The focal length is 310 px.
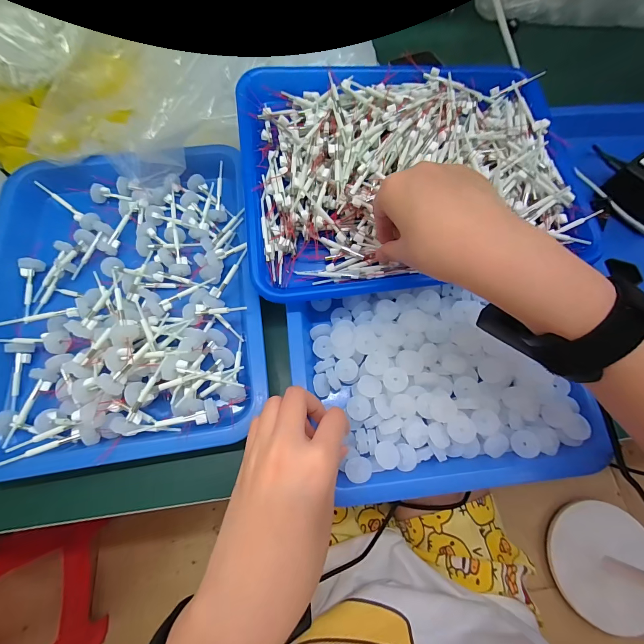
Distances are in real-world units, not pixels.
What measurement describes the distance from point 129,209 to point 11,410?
0.225 m

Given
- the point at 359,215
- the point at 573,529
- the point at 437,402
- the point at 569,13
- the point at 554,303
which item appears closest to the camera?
the point at 554,303

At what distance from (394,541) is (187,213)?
1.550 ft

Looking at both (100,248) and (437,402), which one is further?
(100,248)

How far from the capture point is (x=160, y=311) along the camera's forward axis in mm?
305

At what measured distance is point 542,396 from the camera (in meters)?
0.271

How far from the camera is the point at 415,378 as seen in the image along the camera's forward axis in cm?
27.2

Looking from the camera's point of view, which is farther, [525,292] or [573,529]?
[573,529]

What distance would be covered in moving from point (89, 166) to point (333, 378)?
364 millimetres

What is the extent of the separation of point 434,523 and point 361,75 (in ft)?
1.701

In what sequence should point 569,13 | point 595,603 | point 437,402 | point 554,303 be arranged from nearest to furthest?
point 554,303 < point 437,402 < point 569,13 < point 595,603

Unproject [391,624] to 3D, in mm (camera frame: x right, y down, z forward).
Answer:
(71, 307, 319)

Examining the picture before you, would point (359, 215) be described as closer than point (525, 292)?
No

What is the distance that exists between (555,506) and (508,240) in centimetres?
112.3

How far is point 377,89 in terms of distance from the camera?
0.313 meters

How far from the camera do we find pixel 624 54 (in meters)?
0.478

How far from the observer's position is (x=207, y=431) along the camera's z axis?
0.843 ft

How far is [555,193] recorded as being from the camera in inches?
11.66

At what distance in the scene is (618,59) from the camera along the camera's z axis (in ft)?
1.591

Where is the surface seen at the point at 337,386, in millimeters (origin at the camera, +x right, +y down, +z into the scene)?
(14, 58, 283)

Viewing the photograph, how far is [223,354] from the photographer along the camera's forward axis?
0.296m

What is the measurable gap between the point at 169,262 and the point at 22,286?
0.151m

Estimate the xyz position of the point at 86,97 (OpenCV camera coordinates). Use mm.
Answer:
(-254, -243, 340)
